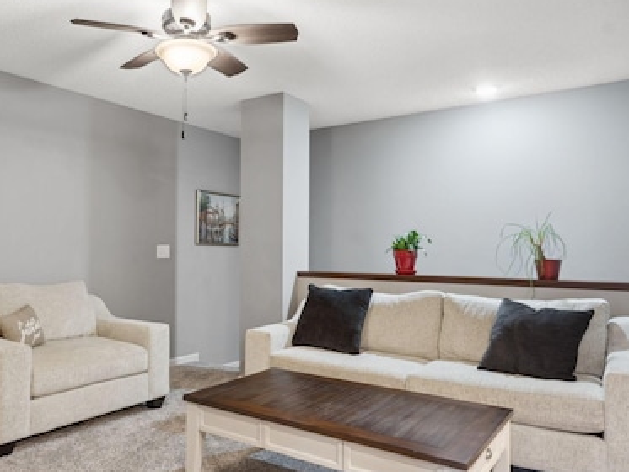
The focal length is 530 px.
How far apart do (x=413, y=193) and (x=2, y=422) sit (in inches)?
155

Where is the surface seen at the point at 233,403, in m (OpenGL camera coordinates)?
(-0.37, -0.75, -2.32)

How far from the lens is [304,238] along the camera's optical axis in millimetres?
4648

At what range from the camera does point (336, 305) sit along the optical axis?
12.3 ft

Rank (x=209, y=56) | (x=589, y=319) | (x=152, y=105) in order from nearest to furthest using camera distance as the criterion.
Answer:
(x=209, y=56), (x=589, y=319), (x=152, y=105)

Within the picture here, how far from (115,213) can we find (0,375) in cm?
206

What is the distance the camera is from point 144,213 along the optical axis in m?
4.73

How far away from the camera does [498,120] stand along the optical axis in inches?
191

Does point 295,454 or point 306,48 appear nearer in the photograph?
point 295,454

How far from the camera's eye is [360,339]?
3.64 meters

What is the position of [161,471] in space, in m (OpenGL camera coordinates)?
(-0.78, -1.20, -2.57)

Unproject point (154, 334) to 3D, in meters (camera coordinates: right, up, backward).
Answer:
(-1.15, -0.70, -3.64)

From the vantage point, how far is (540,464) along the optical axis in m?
2.68

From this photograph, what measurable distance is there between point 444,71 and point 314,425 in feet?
9.42

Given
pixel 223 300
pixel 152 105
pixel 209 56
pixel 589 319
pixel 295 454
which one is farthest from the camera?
pixel 223 300

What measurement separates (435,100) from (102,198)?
9.70 ft

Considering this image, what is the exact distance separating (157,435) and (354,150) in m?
3.47

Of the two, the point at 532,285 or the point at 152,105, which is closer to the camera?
the point at 532,285

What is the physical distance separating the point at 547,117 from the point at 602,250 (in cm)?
115

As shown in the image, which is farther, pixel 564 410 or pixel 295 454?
pixel 564 410

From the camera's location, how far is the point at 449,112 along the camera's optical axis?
16.6ft

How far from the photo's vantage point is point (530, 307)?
3276 millimetres

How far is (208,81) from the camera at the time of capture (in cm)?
404
